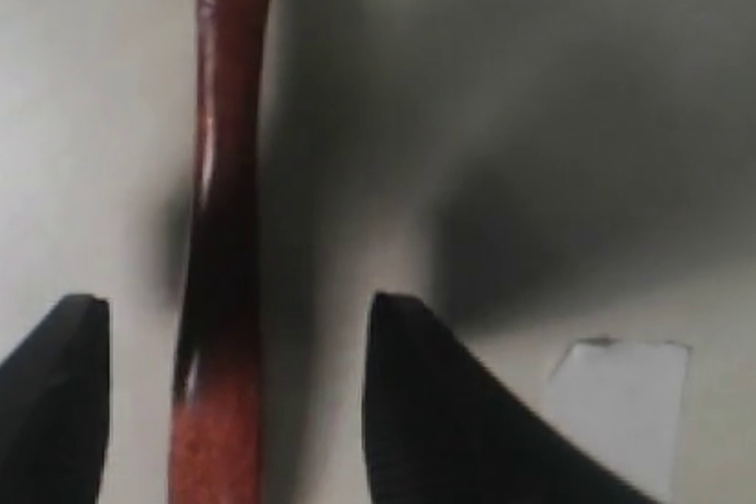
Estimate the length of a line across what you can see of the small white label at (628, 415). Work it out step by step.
True span ≈ 1.9 cm
Opposite edges: (544, 403), (678, 423)
Span in the image = √((678 − 544)² + (423 − 403)²) = 135 px
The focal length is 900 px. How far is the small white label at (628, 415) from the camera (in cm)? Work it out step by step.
Depth = focal length × true span / span in the image = 900 × 1.9 / 135 = 12.7 cm
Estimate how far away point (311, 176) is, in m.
0.125
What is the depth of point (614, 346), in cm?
13.1
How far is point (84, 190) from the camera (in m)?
0.130
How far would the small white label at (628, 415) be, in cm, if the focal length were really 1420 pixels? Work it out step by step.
Depth = focal length × true span / span in the image = 1420 × 1.9 / 135 = 20.0 cm
